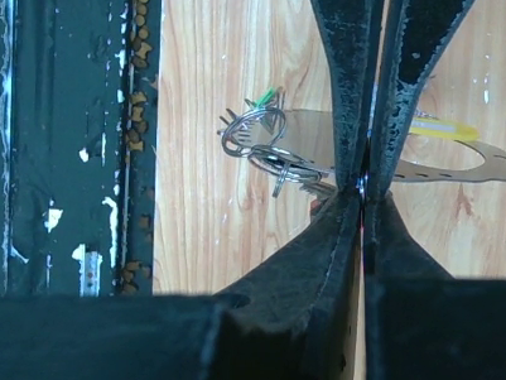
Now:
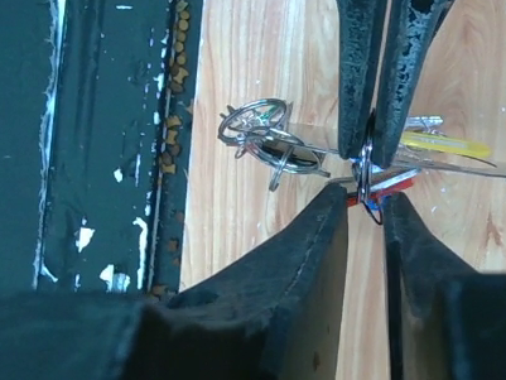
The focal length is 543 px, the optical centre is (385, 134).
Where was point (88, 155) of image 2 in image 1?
[52, 136]
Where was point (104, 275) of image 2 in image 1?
[76, 255]
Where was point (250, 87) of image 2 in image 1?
[216, 62]
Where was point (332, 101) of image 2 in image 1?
[300, 78]
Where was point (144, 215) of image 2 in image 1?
[113, 194]
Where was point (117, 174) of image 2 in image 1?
[83, 154]
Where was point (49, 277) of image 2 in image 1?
[20, 258]
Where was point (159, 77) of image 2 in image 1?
[120, 54]
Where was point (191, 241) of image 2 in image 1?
[162, 219]
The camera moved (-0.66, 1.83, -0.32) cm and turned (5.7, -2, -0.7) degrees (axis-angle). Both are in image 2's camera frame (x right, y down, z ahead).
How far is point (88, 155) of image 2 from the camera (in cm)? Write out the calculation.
In image 1: (52, 136)
Lens distortion: small
Corrected for the turn = (52, 136) rotated by (-5.7, 2, 0.7) degrees = (76, 186)
Parallax in y = 186 - 155 = 31 px
Pixels from centre = 186 - 134 = 52 px
Depth = (focal length * move down - pixels from centre * move ahead) / parallax = (543 * 1.83 - 52 * (-0.32)) / 31 = (993.69 - (-16.64)) / 31 = 1010.33 / 31 = 32.6 cm
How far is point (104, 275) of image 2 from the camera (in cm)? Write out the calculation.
In image 1: (76, 255)
Lens distortion: small
Corrected for the turn = (76, 255) rotated by (-5.7, 2, 0.7) degrees = (91, 306)
Parallax in y = 306 - 275 = 31 px
Pixels from centre = 306 - 134 = 172 px
Depth = (focal length * move down - pixels from centre * move ahead) / parallax = (543 * 1.83 - 172 * (-0.32)) / 31 = (993.69 - (-55.04)) / 31 = 1048.73 / 31 = 33.8 cm
